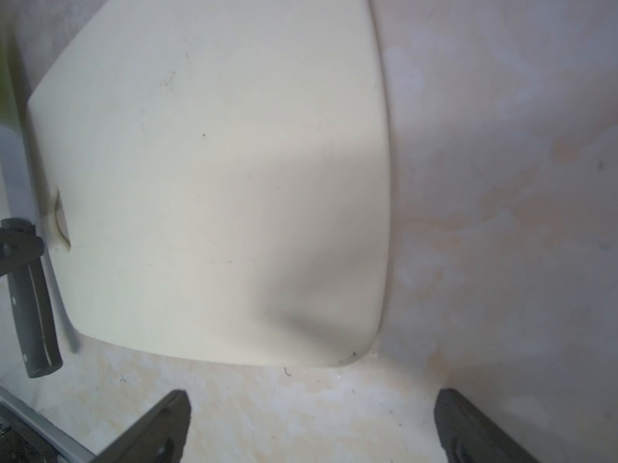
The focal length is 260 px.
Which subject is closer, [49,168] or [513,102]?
[513,102]

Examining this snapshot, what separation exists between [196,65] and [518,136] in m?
0.128

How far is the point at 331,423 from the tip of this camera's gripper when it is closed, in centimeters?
3.9

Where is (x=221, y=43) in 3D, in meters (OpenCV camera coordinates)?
(-0.037, -0.075, 0.113)

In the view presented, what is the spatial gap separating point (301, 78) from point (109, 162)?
139 millimetres

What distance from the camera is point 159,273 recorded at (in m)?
0.157

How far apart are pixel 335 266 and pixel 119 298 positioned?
0.556 feet

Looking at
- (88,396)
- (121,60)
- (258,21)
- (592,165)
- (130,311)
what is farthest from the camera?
(88,396)

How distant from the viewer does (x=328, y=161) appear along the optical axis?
9.9 cm

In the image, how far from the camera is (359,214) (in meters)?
0.097

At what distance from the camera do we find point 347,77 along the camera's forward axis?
0.302 feet

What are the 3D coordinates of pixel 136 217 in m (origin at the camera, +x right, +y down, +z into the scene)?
(-0.104, -0.008, 0.159)

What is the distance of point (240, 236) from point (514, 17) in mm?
116

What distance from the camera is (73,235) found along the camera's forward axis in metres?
0.205

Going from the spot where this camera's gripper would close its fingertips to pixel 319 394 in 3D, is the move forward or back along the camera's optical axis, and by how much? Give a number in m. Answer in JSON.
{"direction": "forward", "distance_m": 0.025}

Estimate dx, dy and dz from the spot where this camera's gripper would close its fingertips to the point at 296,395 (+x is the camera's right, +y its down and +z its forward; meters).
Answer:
(-0.008, 0.022, 0.032)

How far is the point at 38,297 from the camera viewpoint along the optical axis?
0.232 m

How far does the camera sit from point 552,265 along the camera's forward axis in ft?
0.243

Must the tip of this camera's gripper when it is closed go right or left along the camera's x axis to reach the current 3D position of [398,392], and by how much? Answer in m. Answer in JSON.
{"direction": "right", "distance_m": 0.033}

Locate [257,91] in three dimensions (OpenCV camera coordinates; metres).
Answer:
(-0.021, -0.053, 0.107)

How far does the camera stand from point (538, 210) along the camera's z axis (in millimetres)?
74

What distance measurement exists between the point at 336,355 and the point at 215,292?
0.069m

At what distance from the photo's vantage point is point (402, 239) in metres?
0.092

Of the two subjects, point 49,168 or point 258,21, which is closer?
point 258,21

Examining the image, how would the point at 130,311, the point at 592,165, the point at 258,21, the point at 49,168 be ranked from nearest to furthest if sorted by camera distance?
the point at 592,165 < the point at 258,21 < the point at 130,311 < the point at 49,168

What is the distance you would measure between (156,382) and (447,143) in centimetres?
22.2
